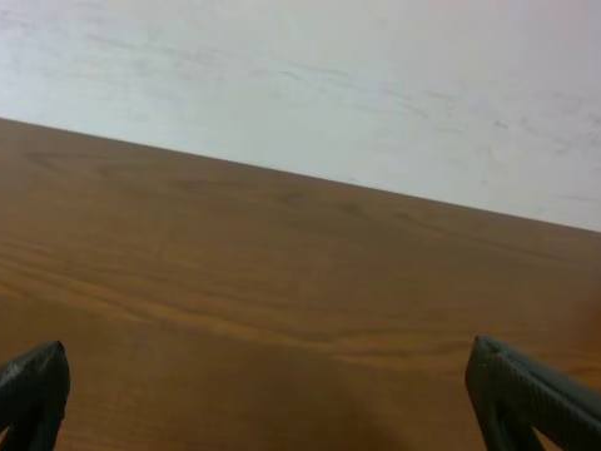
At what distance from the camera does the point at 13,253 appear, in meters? Approximately 0.338 m.
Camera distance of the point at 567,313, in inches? Estimated at 17.7 in.
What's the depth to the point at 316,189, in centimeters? 58.1 cm from the camera.
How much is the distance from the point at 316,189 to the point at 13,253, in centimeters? It comes to 37.6 cm.
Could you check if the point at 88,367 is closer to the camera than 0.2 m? no
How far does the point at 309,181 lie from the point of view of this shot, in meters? The camera is 0.603 m from the point at 309,181.
